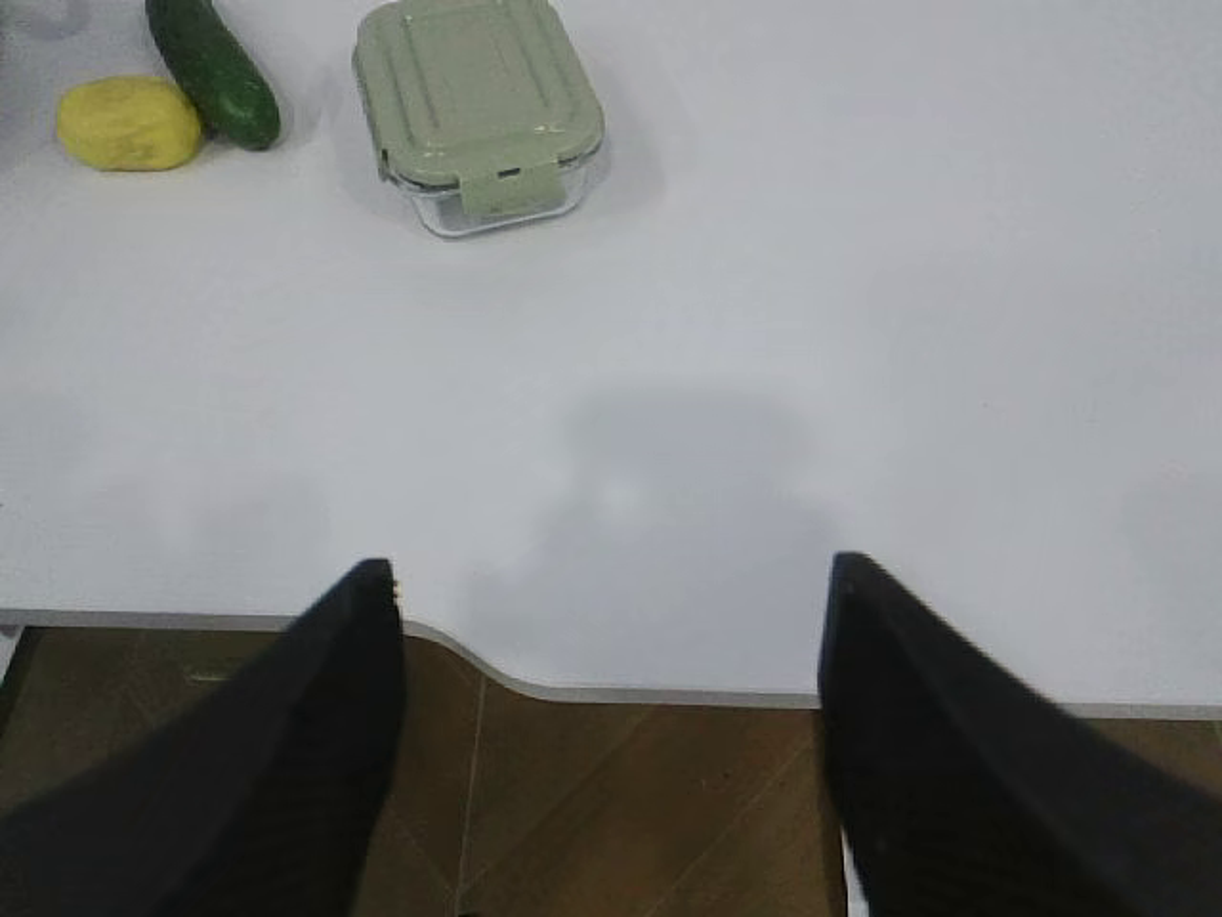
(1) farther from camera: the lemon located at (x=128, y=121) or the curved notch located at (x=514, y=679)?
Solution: The lemon
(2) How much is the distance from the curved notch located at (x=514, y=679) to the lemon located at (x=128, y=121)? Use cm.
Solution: 34.5 centimeters
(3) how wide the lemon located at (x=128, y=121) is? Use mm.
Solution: 46 millimeters
